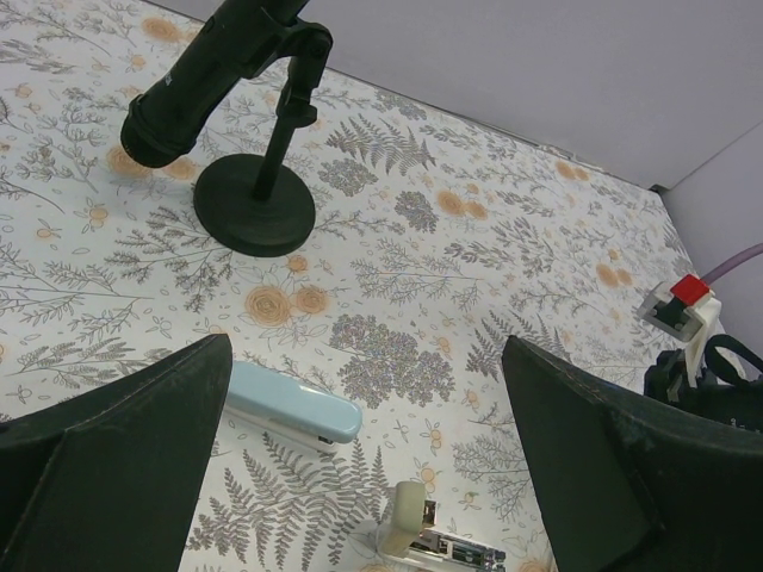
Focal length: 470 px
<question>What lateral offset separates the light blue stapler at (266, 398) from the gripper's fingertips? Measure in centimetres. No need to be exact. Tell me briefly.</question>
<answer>For the light blue stapler at (266, 398): 7 centimetres left.</answer>
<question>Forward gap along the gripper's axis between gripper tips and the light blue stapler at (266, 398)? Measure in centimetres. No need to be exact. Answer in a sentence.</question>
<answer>It's 7 centimetres.</answer>
